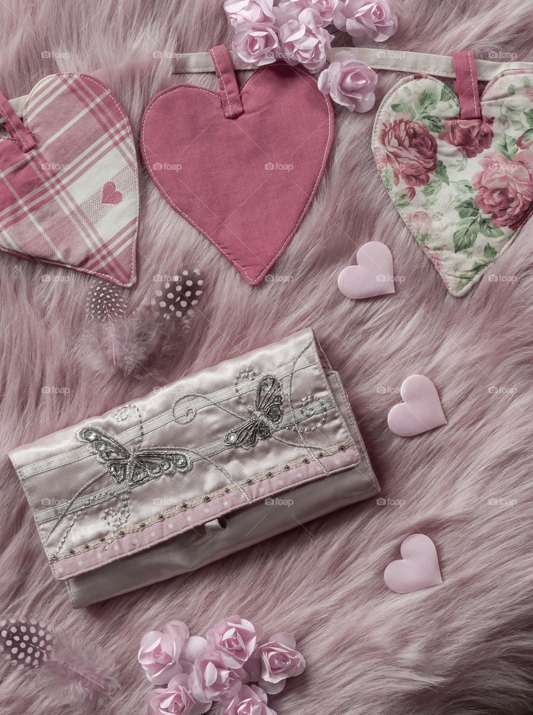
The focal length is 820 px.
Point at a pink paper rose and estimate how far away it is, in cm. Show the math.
Location: (169, 652)
Endpoints: (144, 669), (196, 635)
Size in pixels = sqrt((196 - 144)^2 + (669 - 635)^2) = 62 px
Physical size ≈ 3.7 cm
Depth = focal length * physical size / size in pixels = 820 * 3.7 / 62 = 48.9 cm
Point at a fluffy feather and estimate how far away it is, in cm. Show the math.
Location: (79, 675)
Endpoints: (46, 661), (117, 691)
Size in pixels = sqrt((117 - 46)^2 + (691 - 661)^2) = 77 px
Physical size ≈ 4.6 cm
Depth = focal length * physical size / size in pixels = 820 * 4.6 / 77 = 49.0 cm
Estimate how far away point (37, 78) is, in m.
0.514
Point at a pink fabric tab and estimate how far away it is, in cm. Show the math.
Location: (227, 81)
Endpoints: (218, 45), (234, 118)
Size in pixels = sqrt((234 - 218)^2 + (118 - 45)^2) = 75 px
Physical size ≈ 4.6 cm
Depth = focal length * physical size / size in pixels = 820 * 4.6 / 75 = 50.3 cm
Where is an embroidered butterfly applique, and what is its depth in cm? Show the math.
Location: (132, 458)
Endpoints: (78, 438), (186, 471)
Size in pixels = sqrt((186 - 78)^2 + (471 - 438)^2) = 113 px
Physical size ≈ 6.8 cm
Depth = focal length * physical size / size in pixels = 820 * 6.8 / 113 = 49.3 cm
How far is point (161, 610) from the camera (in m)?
0.516
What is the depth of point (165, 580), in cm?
51.8
